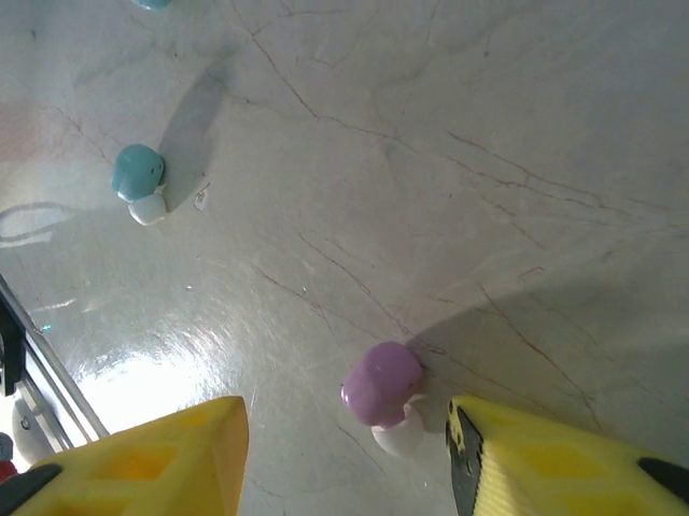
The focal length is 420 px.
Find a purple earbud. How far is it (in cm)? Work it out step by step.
Position in the image: (382, 384)
Endpoints: (363, 422), (422, 371)
Apparent size = √((422 - 363)² + (422 - 371)²) = 78 px
Real size ≈ 1.8 cm
Depth = focal length · real size / apparent size = 420 · 1.8 / 78 = 9.7 cm
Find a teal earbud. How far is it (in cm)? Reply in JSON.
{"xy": [138, 174], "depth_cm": 14.2}
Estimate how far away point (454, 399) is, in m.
0.087
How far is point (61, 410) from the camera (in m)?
0.273
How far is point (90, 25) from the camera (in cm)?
16.2
